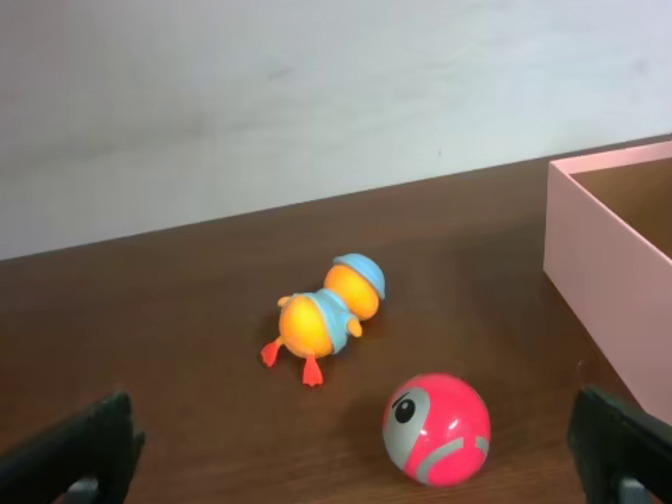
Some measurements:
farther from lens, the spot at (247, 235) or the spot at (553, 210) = spot at (247, 235)
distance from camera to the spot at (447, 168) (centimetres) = 61.7
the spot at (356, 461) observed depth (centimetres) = 27.4
